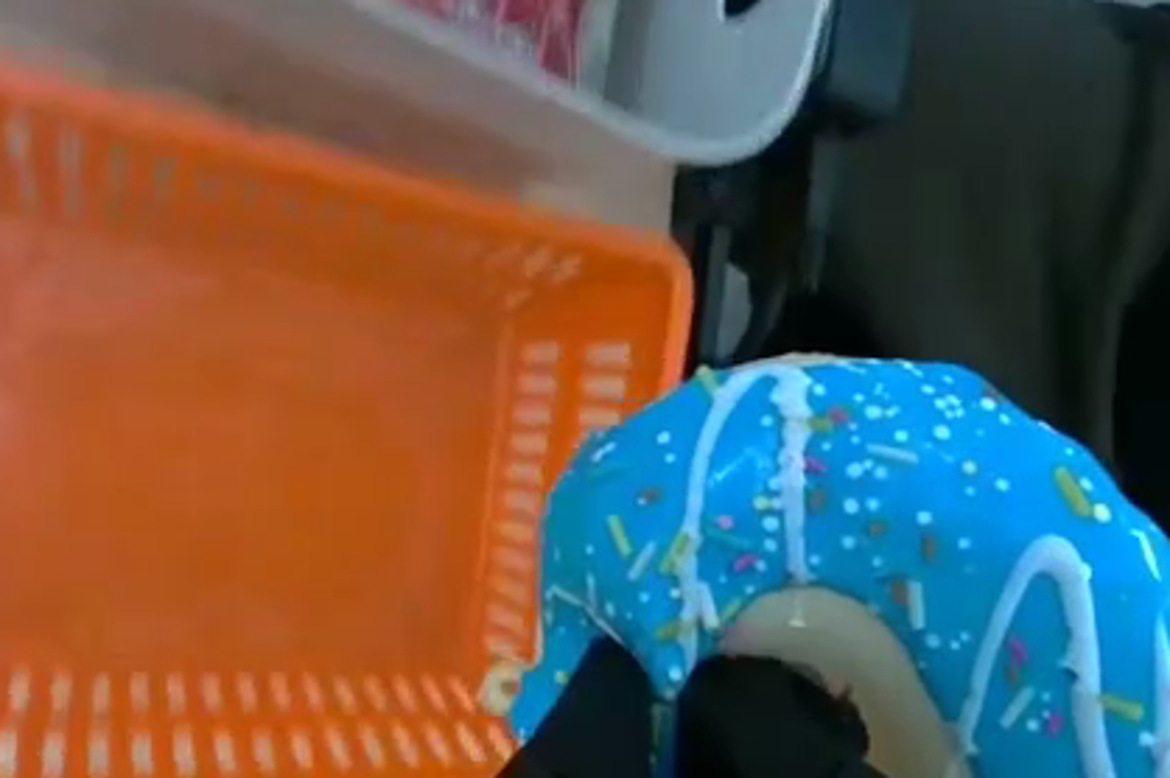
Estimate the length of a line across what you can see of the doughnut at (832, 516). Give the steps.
Actual size ≈ 4.2 cm
Edges: (868, 725), (957, 367)
Size in pixels = √((957 − 868)² + (725 − 367)²) = 369 px
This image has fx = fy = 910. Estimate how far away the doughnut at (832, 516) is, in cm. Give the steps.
Distance from the camera = focal length × actual size ÷ size in pixels = 910 × 4.2 ÷ 369 = 10.4 cm
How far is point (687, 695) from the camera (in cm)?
8.9
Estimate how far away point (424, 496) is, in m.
0.219
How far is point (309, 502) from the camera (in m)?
0.207
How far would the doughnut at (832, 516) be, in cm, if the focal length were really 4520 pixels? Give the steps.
Distance from the camera = focal length × actual size ÷ size in pixels = 4520 × 4.2 ÷ 369 = 51.4 cm
